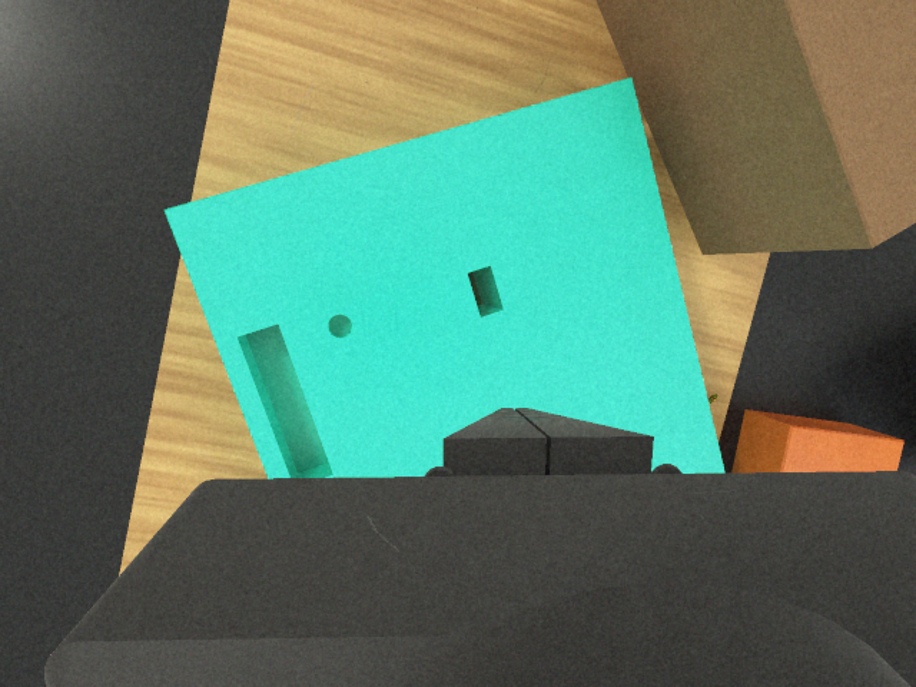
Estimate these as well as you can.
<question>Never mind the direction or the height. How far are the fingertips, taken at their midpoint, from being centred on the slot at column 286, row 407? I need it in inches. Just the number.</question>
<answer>2.5</answer>
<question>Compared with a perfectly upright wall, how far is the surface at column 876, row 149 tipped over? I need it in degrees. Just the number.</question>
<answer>90</answer>
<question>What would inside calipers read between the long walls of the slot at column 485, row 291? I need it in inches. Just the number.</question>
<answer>0.4</answer>
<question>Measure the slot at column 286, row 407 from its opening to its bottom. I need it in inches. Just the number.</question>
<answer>0.7</answer>
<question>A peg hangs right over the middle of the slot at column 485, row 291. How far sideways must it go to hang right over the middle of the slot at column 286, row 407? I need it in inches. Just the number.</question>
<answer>3.4</answer>
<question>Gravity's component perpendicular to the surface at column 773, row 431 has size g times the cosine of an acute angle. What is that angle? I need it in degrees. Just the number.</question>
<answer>90</answer>
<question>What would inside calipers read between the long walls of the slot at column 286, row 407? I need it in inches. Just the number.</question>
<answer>0.6</answer>
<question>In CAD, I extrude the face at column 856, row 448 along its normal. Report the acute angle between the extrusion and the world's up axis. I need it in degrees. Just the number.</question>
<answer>0</answer>
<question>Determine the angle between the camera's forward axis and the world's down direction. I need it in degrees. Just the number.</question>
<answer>13</answer>
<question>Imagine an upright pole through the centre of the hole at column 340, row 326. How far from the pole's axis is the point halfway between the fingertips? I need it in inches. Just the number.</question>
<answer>1.7</answer>
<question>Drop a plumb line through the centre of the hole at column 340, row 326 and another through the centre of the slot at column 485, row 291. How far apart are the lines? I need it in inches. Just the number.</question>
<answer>2.2</answer>
